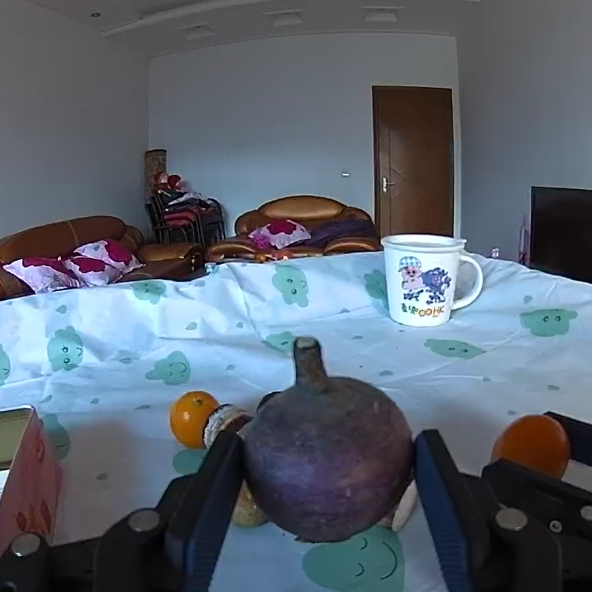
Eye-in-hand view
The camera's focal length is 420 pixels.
### If the white cartoon-printed mug and the dark purple round fruit at (x=330, y=445) swapped places, would the white cartoon-printed mug look bigger to the camera afterward?
a: yes b: no
a

### A speaker who always confuses left and right asks for 'the right one' of the white cartoon-printed mug and the dark purple round fruit at (x=330, y=445) in this picture. Which do they actually want, the white cartoon-printed mug or the dark purple round fruit at (x=330, y=445)?
a: the white cartoon-printed mug b: the dark purple round fruit
b

### If the arm must stay on the far side of the white cartoon-printed mug from the dark purple round fruit at (x=330, y=445), which side of the white cartoon-printed mug should it be on, left or right?
a: right b: left
a

### If a photographer sorted just the dark purple round fruit at (x=330, y=445) and the white cartoon-printed mug into near and far layers, would the dark purple round fruit at (x=330, y=445) go in the background or the foreground?
a: the background b: the foreground
b

